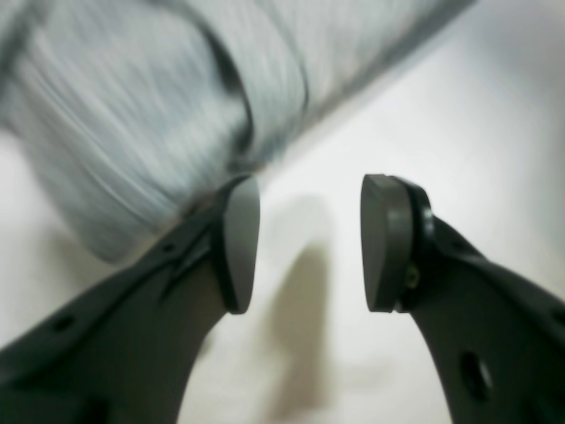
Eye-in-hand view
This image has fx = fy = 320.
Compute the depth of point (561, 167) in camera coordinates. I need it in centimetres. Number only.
14.3
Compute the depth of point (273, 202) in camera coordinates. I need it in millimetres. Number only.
160
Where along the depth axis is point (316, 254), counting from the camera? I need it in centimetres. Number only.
15.8
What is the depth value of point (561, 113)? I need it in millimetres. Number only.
143
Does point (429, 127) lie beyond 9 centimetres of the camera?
yep
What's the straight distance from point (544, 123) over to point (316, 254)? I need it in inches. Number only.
5.1
